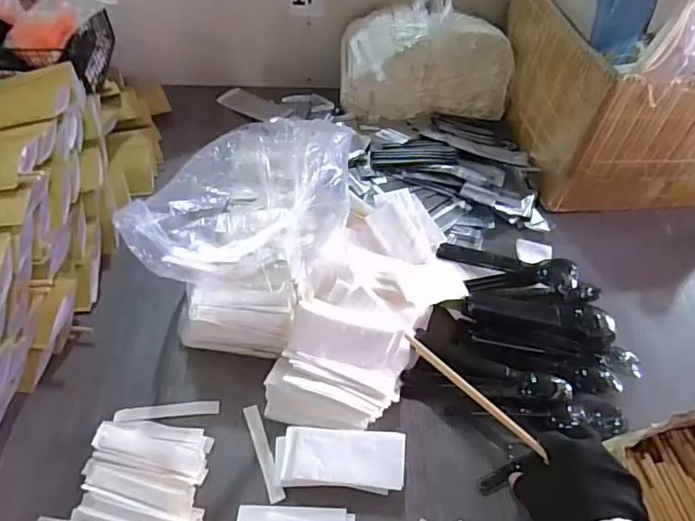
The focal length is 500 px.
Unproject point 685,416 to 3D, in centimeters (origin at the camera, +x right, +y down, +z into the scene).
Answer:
(29.8, 13.7, 41.7)

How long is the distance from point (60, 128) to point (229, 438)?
0.384 m

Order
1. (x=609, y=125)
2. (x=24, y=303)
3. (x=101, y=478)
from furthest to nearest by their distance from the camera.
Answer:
(x=609, y=125), (x=24, y=303), (x=101, y=478)

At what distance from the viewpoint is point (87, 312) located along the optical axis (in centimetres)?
54.7

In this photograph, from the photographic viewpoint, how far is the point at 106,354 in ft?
1.697

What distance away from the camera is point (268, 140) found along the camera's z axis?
60.8 centimetres

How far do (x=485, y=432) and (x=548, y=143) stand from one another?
1.313ft

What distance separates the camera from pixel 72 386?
0.497 meters

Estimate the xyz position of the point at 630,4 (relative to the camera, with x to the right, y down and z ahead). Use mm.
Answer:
(335, -302, 563)

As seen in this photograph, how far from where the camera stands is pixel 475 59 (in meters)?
0.716

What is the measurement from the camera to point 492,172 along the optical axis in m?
0.667

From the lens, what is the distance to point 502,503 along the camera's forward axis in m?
0.442

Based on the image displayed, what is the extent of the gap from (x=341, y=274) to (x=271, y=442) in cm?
16.9

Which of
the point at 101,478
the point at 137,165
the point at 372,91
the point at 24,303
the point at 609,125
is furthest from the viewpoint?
the point at 372,91

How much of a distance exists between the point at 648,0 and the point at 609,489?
519 millimetres

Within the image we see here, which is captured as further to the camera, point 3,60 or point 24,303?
point 3,60

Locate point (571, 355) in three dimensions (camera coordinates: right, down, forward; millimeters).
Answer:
(240, 101, 513)

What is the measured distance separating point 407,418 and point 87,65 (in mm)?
586

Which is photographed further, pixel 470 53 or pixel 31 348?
pixel 470 53

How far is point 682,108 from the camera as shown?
56.1 cm

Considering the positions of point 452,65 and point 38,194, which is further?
point 452,65

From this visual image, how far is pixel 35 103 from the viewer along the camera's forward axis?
0.587 metres

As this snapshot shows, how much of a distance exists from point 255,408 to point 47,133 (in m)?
0.363
